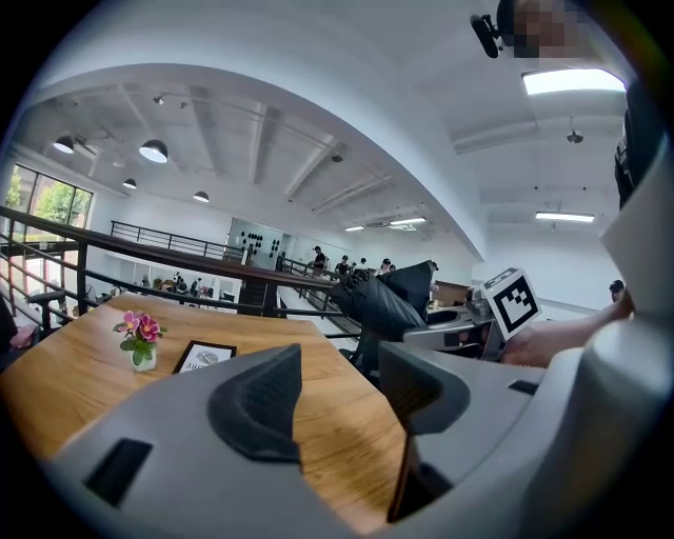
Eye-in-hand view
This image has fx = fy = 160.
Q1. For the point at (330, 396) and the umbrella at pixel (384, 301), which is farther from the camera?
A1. the point at (330, 396)

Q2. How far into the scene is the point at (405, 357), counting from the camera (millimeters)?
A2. about 64 mm

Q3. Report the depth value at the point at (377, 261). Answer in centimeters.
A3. about 524.2 cm

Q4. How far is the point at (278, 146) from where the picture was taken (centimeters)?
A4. about 313.7 cm

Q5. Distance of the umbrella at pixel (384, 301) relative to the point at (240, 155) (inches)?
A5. about 205.2 in

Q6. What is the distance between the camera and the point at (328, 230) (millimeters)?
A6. about 5118 mm

